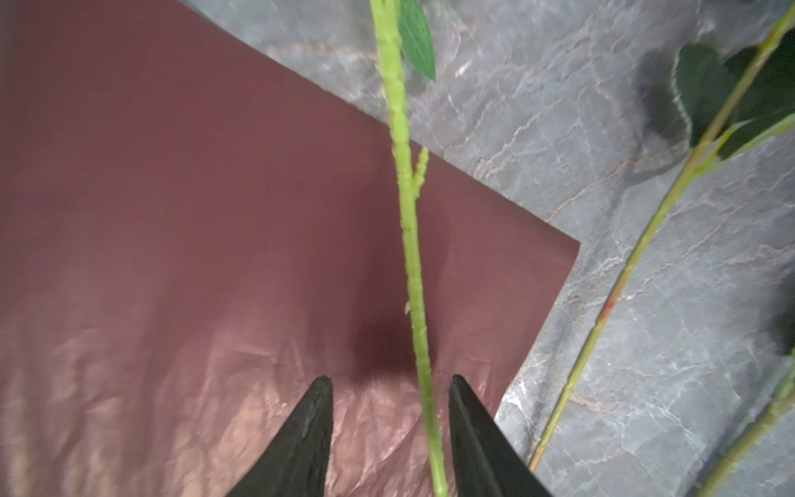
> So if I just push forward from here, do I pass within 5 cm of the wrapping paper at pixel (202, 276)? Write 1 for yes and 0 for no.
0
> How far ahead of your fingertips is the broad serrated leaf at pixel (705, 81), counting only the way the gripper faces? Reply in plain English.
6.0 cm ahead.
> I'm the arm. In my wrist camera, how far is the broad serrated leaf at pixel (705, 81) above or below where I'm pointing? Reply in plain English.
Shift 9.0 cm up to line up.
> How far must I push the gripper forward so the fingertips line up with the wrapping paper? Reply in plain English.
About 3.3 cm, forward only.
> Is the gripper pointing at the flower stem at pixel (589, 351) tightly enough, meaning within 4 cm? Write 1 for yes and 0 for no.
0
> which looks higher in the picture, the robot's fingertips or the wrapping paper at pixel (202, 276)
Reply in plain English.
In the picture, the wrapping paper at pixel (202, 276) appears higher than the robot's fingertips.
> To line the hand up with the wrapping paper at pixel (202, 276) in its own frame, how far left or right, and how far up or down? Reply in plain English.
Move the gripper 7.5 cm left and 2.4 cm up.
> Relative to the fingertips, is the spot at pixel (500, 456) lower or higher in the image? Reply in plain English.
In the image, the spot at pixel (500, 456) appears lower than the fingertips.
